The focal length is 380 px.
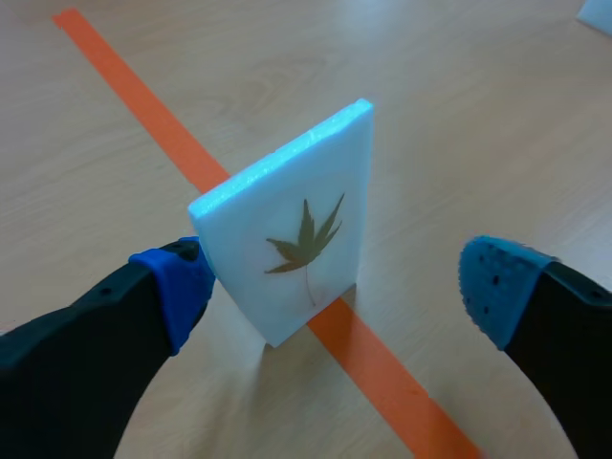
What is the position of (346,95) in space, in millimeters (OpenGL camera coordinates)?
(25, 96, -252)

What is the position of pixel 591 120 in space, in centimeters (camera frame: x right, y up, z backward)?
(18.4, 7.6, -24.2)

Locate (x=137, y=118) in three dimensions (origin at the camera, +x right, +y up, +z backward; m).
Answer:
(-0.109, 0.076, -0.237)

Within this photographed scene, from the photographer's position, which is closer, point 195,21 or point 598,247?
point 598,247

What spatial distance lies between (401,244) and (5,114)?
0.259 m

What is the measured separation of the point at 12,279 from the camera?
171 millimetres

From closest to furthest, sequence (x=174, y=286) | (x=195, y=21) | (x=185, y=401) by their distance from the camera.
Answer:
(x=174, y=286) < (x=185, y=401) < (x=195, y=21)

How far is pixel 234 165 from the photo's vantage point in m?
0.214

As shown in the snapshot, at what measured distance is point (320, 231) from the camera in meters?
0.120

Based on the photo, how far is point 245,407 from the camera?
14.1cm

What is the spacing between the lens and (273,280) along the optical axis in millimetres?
119

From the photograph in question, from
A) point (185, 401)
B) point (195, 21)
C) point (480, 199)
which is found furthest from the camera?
point (195, 21)

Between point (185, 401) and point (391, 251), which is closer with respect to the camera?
point (185, 401)

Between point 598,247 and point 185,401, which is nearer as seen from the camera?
point 185,401

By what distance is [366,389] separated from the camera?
14.5 cm

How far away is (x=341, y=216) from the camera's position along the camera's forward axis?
122 mm

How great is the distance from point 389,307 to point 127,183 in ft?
0.503

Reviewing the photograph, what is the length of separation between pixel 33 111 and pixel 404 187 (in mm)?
239

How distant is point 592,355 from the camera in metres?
0.077

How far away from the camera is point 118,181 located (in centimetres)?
20.6

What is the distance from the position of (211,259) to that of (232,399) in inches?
2.89

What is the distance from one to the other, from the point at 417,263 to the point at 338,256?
2.18 inches

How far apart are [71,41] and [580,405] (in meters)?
0.371
